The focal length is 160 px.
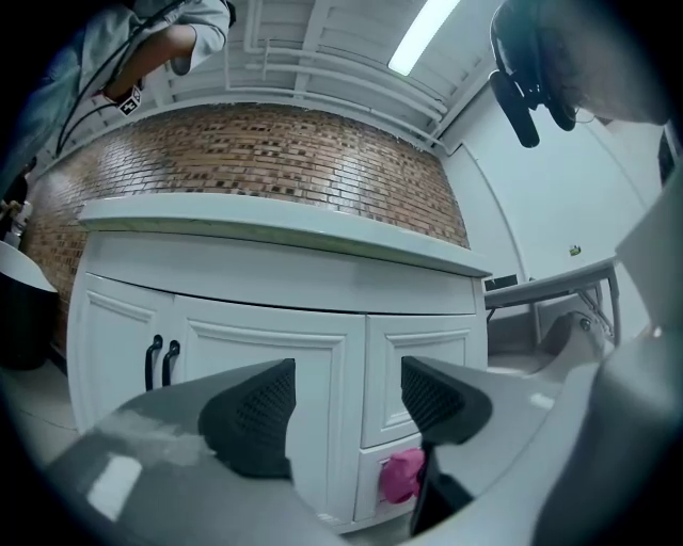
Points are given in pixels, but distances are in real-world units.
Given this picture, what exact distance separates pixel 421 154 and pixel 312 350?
199.8 centimetres

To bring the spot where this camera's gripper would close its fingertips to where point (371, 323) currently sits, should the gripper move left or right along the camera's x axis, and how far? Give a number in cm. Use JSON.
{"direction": "right", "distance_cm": 3.3}

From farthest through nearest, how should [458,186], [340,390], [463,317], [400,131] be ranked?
[400,131] > [458,186] > [463,317] > [340,390]

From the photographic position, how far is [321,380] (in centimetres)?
19.7

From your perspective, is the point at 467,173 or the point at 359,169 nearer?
the point at 359,169

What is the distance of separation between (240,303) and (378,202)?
98.0 cm

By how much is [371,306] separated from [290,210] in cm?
18.5

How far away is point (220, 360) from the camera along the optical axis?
0.167 meters

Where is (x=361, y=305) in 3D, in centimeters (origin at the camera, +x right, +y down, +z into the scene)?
(2.5, 4.8, 24.1)

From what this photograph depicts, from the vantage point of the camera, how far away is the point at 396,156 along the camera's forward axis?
121.0cm

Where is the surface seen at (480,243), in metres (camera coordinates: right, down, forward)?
(1.101, -0.247, 1.067)

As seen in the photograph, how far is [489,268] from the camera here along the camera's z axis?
0.321 m

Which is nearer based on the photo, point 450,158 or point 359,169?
point 359,169

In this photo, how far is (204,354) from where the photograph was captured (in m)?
0.162

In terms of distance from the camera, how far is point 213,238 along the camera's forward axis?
0.662 feet

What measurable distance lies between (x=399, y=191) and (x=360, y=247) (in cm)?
105.9

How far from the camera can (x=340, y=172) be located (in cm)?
95.1

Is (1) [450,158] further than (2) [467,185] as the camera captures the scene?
Yes

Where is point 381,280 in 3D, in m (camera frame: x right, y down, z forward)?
(0.061, 0.012, 0.262)

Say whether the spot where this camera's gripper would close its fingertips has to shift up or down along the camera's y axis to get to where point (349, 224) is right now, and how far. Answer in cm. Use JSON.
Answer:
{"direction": "up", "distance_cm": 12.6}

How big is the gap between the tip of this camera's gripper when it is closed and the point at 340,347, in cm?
11.6

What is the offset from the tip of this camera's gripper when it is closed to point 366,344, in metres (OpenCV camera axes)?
(0.024, 0.051, 0.114)

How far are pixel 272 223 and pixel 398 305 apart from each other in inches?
9.01

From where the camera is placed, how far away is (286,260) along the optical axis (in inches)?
8.91

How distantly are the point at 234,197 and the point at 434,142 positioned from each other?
224.7cm

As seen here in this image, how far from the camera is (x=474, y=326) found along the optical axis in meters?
0.301

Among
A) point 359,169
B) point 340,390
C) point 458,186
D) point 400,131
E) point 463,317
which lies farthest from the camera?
point 400,131
